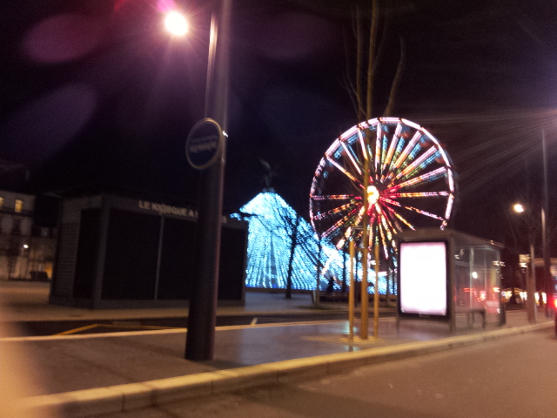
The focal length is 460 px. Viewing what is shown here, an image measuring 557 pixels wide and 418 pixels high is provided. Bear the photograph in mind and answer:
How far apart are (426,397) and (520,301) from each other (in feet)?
186

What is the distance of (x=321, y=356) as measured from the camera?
342 inches

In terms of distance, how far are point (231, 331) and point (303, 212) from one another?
25480mm

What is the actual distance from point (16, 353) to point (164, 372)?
2838 mm

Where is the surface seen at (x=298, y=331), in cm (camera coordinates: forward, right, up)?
(1326, 59, -350)

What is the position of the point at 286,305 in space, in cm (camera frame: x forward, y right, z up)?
(3030, 54, -629)

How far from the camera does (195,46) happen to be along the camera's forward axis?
430 inches

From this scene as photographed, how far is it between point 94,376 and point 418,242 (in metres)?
11.6

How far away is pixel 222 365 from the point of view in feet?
24.2

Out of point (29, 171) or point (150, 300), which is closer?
point (150, 300)

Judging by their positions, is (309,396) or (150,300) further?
(150,300)

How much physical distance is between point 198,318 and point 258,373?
4.36ft

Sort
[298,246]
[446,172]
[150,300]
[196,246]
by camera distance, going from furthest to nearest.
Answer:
[298,246] → [446,172] → [150,300] → [196,246]

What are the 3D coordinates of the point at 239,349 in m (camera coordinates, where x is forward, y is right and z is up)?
(9.09, -0.76, -2.76)

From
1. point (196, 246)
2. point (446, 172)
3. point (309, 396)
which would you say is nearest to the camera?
point (309, 396)

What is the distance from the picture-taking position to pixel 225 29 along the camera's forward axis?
835 cm

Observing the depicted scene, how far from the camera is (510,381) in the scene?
8.00 metres

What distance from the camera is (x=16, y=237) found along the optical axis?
204ft

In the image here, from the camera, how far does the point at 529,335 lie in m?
17.2

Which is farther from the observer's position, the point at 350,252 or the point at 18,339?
the point at 350,252

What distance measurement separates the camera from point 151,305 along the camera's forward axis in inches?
795

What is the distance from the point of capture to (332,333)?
1290cm

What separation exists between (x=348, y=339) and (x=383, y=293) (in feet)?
136
